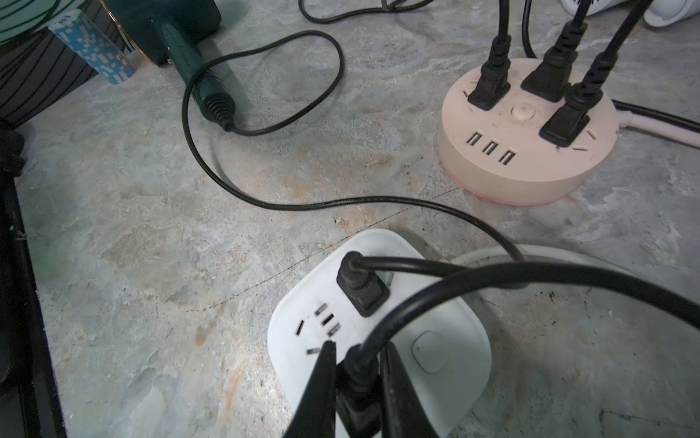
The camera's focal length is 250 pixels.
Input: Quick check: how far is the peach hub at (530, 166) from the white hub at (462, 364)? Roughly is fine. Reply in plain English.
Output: It's about 5 inches.
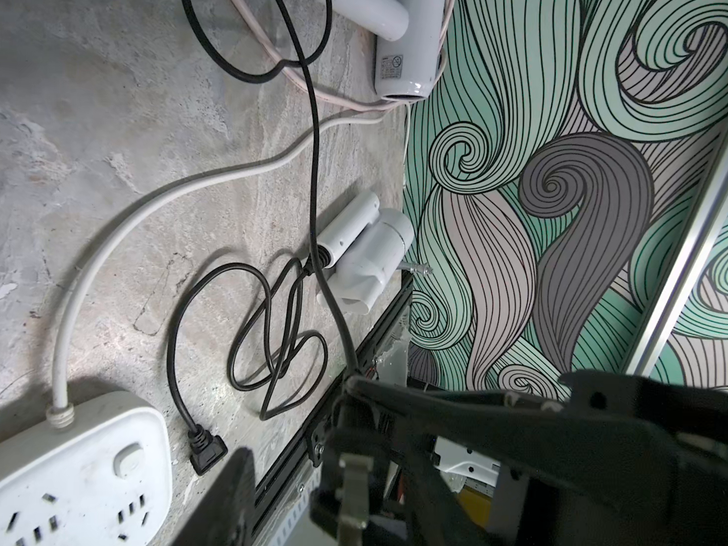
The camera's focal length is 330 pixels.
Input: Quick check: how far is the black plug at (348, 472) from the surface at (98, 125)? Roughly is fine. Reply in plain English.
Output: It's about 8 inches.
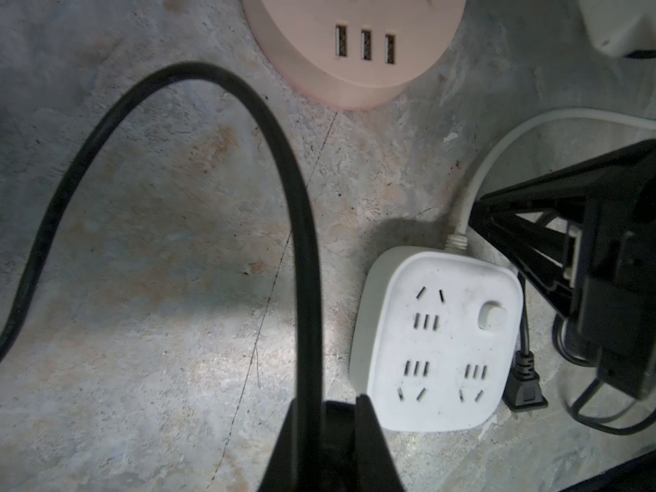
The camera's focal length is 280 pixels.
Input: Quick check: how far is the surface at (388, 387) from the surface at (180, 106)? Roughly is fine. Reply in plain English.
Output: It's about 7 inches.
